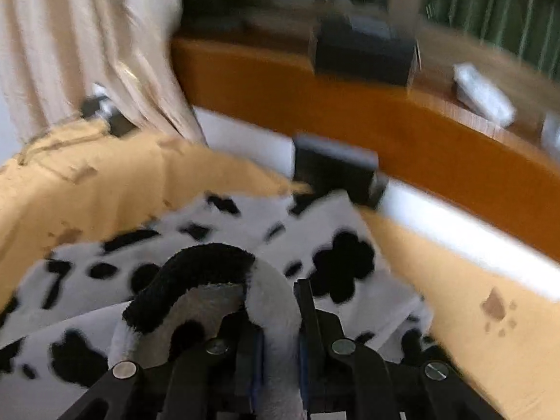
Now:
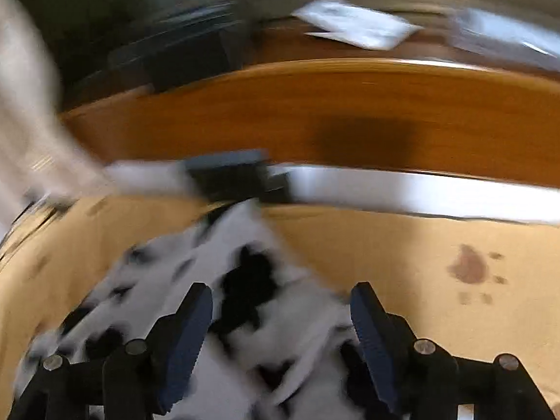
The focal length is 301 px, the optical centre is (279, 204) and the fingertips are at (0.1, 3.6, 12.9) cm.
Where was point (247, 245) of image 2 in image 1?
[353, 230]
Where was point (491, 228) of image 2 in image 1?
[515, 283]
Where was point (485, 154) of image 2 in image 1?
[532, 225]
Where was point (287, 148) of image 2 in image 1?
[394, 163]
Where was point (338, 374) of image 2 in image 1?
[397, 355]
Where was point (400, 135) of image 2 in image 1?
[484, 188]
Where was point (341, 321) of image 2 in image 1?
[415, 313]
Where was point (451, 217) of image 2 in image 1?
[488, 264]
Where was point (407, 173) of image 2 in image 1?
[474, 218]
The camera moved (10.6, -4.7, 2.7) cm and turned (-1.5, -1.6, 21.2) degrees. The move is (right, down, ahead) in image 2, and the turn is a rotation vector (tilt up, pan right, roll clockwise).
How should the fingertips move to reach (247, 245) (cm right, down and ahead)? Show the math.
Match in image 1: (353, 230)
Lens distortion: small
Without the rotation = (353, 230) rotated by (1.5, 1.6, -21.2) degrees = (365, 192)
Shift in x = 365 - 247 = 118 px
Pixels from centre = 365 - 279 = 86 px
Depth = (focal length × move right - pixels from centre × move ahead) / shift = (301 × 10.6 - 86 × 2.7) / 118 = (3190.6 - 232.2) / 118 = 2958.4 / 118 = 25.1 cm
Right of the camera = (x - centre x) × depth / focal length = (247 - 279) × 25.1 / 301 = -2.7 cm
Down from the camera = (y - centre y) × depth / focal length = (245 - 204) × 25.1 / 301 = 3.4 cm
From the fingertips = (right, down, depth) - fingertips = (-2.7, 3.4, 25.1) - (0.1, 3.6, 12.9) = (-2.8, -0.2, 12.2) cm
Between the fingers? no
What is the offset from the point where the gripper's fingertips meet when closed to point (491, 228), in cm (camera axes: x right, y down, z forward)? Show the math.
Match in image 1: (515, 283)
Lens distortion: too large to triangulate
Depth by eye ≈ 25.4 cm
Right of the camera ≈ 22.0 cm
Down from the camera ≈ 2.5 cm
From the fingertips = (right, down, depth) - fingertips = (22.0, 2.5, 25.4) - (0.1, 3.6, 12.9) = (21.9, -1.1, 12.5) cm
Between the fingers? no
